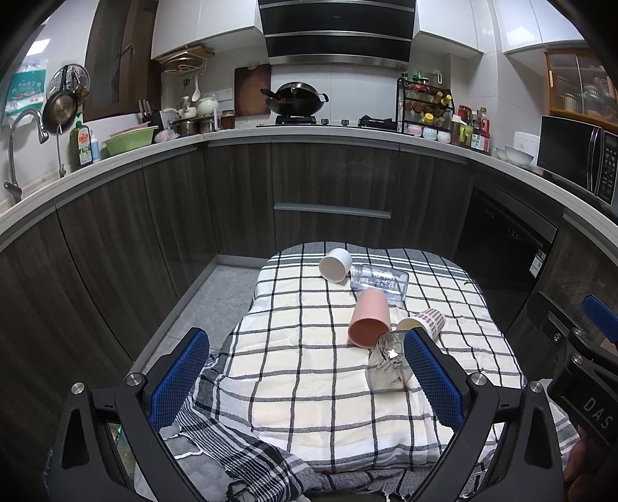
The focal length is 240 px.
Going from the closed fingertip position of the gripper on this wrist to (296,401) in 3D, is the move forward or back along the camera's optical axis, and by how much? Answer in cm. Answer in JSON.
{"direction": "forward", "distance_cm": 18.3}

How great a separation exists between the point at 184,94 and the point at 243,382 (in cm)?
189.1

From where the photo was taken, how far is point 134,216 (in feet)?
2.32

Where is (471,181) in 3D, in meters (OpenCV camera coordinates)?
(0.809, -0.398, 0.915)

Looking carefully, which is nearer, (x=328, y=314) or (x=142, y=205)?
(x=328, y=314)

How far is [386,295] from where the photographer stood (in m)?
0.49

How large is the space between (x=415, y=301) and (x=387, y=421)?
0.30 m

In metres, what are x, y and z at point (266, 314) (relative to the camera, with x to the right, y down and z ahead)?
(-0.081, 0.106, 0.471)

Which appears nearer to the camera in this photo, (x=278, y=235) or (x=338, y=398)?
(x=338, y=398)

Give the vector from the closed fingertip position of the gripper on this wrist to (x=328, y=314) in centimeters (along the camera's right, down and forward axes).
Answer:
(4.6, 7.1, 34.4)

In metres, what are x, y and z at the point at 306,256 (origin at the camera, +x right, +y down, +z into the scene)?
(0.000, -0.017, 0.662)

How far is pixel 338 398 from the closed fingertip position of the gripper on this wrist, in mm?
258

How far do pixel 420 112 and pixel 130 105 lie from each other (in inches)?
73.79

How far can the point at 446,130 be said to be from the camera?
42.05 inches

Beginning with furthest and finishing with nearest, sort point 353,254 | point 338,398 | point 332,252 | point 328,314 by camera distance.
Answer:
point 353,254 > point 332,252 > point 328,314 > point 338,398

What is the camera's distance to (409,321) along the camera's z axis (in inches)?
14.81

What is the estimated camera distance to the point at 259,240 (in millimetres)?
1322

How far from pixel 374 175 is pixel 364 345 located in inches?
34.08

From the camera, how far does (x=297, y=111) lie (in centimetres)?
112.8

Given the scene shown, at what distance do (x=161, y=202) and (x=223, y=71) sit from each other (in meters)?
1.19

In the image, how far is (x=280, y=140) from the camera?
1.00m

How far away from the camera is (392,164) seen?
98.6cm

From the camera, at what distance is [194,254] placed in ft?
3.84

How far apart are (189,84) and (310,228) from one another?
143.3 centimetres

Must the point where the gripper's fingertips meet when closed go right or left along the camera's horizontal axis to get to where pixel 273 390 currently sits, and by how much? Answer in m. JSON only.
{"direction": "left", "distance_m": 0.051}

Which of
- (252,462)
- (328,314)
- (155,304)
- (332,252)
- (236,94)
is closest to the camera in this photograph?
(252,462)

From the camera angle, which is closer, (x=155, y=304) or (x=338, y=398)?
(x=338, y=398)
